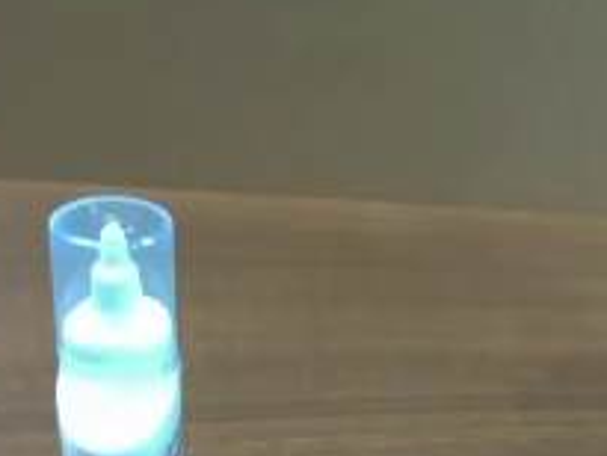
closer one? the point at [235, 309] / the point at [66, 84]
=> Of the point at [235, 309] and the point at [66, 84], the camera is closer to the point at [235, 309].
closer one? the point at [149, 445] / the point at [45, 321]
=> Of the point at [149, 445] and the point at [45, 321], the camera is closer to the point at [149, 445].
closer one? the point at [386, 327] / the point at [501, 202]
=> Of the point at [386, 327] and the point at [501, 202], the camera is closer to the point at [386, 327].
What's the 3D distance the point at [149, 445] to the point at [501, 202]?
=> The real-world distance between the point at [149, 445] and the point at [501, 202] is approximately 16.4 in.
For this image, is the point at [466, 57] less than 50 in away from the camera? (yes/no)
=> Yes
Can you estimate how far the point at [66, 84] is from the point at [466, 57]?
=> The 3D distance between the point at [466, 57] and the point at [66, 84] comes to 9.0 in.
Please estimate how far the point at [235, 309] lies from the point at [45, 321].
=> The segment joining the point at [235, 309] and the point at [45, 321] has a length of 3.4 in.
